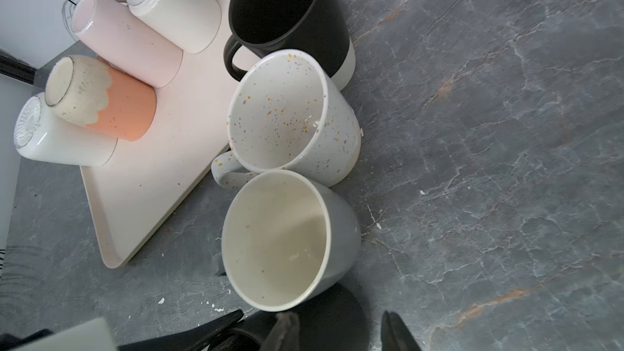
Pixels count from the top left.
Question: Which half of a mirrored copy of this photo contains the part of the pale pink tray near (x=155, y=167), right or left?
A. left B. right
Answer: B

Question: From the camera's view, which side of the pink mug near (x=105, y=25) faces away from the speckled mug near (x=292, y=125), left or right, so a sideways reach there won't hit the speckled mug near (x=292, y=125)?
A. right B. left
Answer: B

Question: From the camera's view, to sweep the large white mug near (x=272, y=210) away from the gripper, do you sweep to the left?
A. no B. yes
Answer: B

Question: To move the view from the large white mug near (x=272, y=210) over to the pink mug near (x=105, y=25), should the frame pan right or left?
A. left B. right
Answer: A

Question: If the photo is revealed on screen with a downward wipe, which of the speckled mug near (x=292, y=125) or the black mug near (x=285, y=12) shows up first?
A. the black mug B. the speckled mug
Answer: A

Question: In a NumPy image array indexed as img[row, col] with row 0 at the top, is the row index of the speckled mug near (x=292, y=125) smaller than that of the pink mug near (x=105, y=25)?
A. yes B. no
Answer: B

